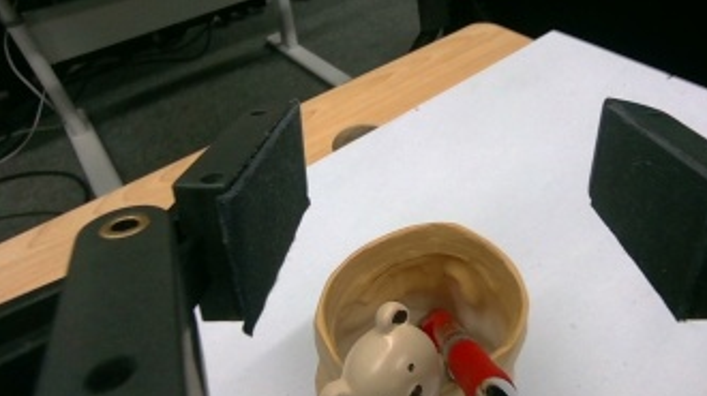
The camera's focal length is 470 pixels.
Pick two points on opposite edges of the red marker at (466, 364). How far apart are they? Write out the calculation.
Actual span ≈ 1.0 cm
Edge pixels: (452, 373), (485, 353)
Span in the image = sqrt((485 - 452)^2 + (373 - 353)^2) = 39 px
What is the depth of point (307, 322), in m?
0.24
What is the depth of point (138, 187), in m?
0.35
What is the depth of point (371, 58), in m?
1.77
